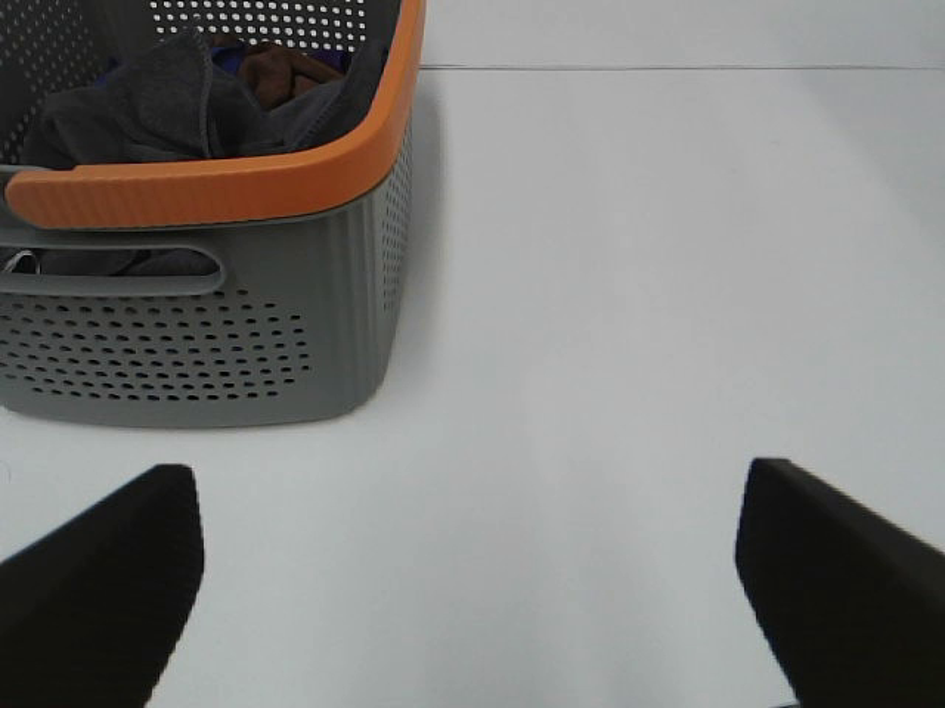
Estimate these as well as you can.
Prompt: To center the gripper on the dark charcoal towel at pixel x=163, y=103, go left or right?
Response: left

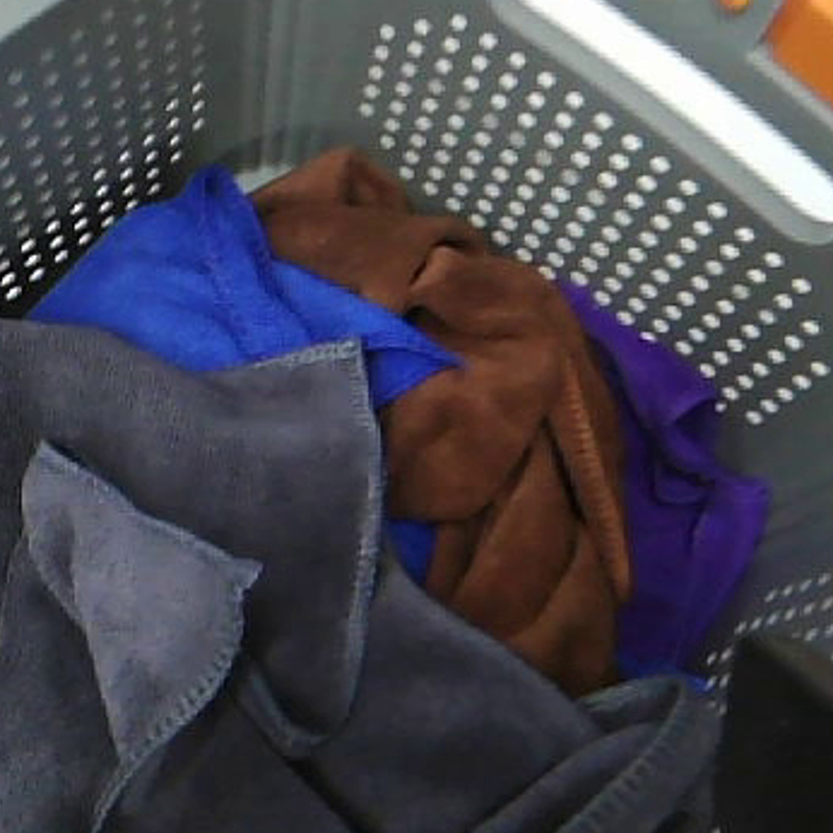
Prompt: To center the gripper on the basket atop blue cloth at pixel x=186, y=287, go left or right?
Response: left

